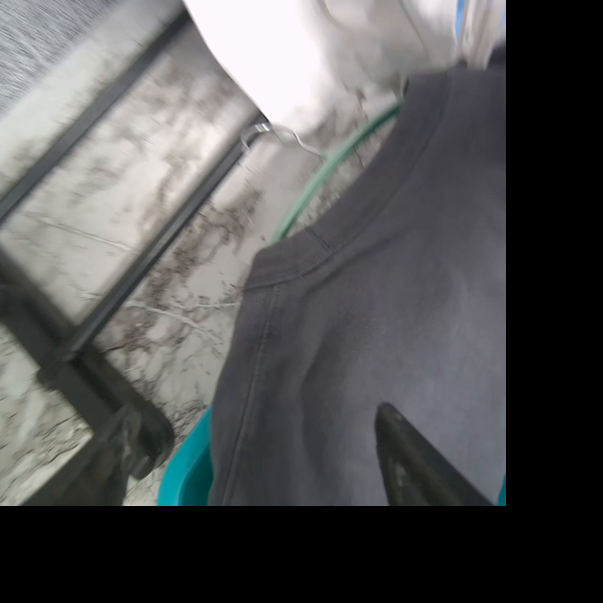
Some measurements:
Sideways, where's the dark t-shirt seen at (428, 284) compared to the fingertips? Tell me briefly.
Around 92 mm to the right.

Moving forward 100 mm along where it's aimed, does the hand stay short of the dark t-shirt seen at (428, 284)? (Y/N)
N

